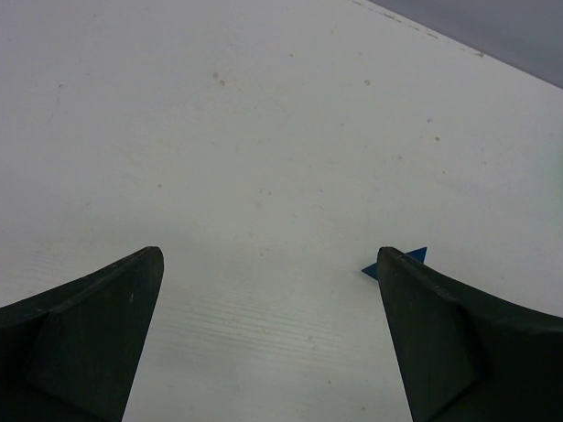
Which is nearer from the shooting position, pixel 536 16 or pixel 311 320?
pixel 311 320

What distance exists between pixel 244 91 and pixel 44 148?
0.615 feet

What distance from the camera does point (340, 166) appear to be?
36.5 centimetres

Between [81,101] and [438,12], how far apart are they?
0.495 metres

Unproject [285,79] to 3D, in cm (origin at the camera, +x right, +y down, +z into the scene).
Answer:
(0.4, -14.4, 39.2)

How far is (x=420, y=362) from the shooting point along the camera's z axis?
0.347ft

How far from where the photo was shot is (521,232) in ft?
1.346

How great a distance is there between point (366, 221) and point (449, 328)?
26.4cm

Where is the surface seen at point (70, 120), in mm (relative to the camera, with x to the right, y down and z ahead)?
(-176, -76, 297)

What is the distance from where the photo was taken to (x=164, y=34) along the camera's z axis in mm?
366

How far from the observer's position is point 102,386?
100 mm

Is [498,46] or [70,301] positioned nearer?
[70,301]

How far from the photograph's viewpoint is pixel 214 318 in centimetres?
26.8

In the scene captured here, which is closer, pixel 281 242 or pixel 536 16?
pixel 281 242

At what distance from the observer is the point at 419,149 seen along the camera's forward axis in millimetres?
412

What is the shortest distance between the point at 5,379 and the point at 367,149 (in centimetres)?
36.5

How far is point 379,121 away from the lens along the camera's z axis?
0.410 metres

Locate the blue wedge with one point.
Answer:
(419, 254)
